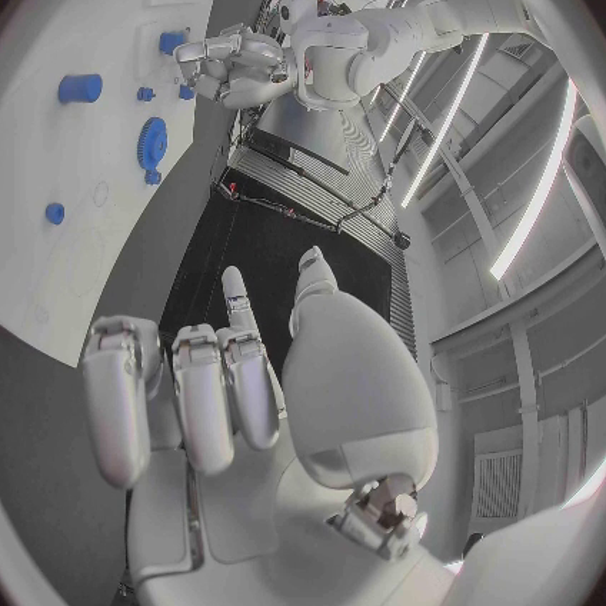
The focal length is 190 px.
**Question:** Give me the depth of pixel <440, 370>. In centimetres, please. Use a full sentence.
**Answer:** The distance from the camera to pixel <440, 370> is 180.3 centimetres.

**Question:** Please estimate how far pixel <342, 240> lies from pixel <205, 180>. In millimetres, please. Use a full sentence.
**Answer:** From pixel <342, 240> to pixel <205, 180> it is 936 millimetres.

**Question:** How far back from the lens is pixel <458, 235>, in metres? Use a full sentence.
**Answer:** Pixel <458, 235> has a depth from the camera of 2.302 metres.

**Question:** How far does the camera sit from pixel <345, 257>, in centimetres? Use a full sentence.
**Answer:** Pixel <345, 257> lies at roughly 123.8 centimetres from the camera.

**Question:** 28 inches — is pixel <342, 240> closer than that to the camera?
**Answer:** no

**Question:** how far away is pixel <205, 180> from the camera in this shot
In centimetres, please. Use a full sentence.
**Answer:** The z-distance from the camera to pixel <205, 180> is 52.3 centimetres.

